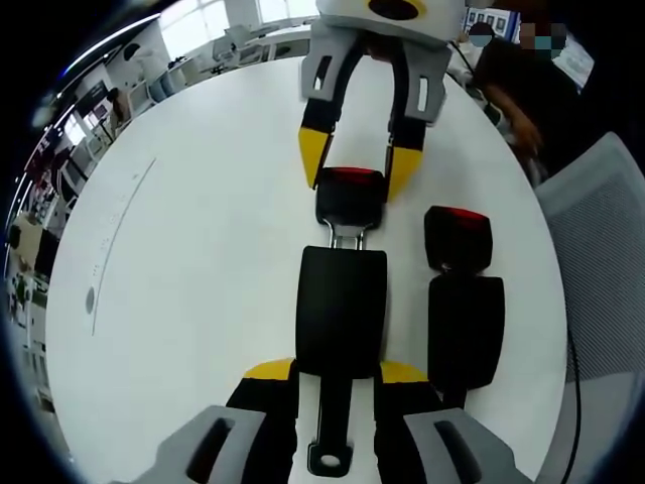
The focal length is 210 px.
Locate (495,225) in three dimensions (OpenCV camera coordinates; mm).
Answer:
(157, -33, 162)

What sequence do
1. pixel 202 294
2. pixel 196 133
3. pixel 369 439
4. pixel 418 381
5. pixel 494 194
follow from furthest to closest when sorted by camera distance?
pixel 196 133 → pixel 494 194 → pixel 202 294 → pixel 369 439 → pixel 418 381

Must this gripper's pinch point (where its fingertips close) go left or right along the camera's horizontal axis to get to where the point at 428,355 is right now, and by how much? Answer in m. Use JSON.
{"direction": "right", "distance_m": 0.057}

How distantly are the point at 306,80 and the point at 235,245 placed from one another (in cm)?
13.7

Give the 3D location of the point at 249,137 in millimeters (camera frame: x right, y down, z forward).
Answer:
(-101, -146, 213)

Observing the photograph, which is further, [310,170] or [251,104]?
[251,104]

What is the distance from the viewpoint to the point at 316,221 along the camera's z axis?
0.165m

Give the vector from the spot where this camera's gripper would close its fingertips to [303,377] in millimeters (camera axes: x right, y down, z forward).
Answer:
(-23, 19, 8)

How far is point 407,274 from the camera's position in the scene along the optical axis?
0.484ft

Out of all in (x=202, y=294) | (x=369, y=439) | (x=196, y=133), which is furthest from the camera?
(x=196, y=133)

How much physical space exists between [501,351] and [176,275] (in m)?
0.281

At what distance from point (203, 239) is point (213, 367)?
107mm

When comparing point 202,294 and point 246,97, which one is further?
point 246,97

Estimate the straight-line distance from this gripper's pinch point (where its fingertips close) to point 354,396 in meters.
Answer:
0.033

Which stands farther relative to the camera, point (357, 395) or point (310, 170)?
point (310, 170)

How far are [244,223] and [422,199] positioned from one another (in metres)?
0.155

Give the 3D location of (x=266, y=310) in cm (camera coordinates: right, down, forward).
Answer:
(-4.6, 3.5, 14.0)

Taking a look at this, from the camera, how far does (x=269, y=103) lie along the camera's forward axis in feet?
0.813

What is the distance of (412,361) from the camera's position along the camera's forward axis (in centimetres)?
12.5

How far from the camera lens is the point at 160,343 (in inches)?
5.07

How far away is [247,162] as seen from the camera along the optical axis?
0.195 m

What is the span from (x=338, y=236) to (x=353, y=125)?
15.2cm

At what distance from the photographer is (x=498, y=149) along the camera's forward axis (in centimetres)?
20.9

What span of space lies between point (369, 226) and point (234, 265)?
0.352 feet

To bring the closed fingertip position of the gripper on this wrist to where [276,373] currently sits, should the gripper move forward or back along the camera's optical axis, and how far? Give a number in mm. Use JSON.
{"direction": "back", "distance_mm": 28}

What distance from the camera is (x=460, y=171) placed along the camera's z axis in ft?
0.611

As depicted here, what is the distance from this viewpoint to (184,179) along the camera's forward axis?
194 millimetres
